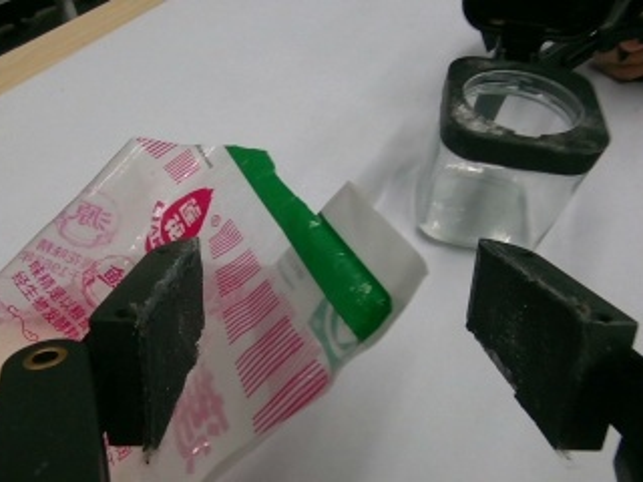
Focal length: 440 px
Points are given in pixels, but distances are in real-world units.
Pixel (185, 79) lies at a distance from pixel (290, 149) of about 12.8 cm.
How much farther pixel (59, 205) is than pixel (587, 316) from the camera: 19.5 cm.
The distance of pixel (59, 205) from pixel (585, 404) is about 29.0 cm.
Of pixel (185, 79) and pixel (557, 340), the more distant from the viewpoint is pixel (185, 79).
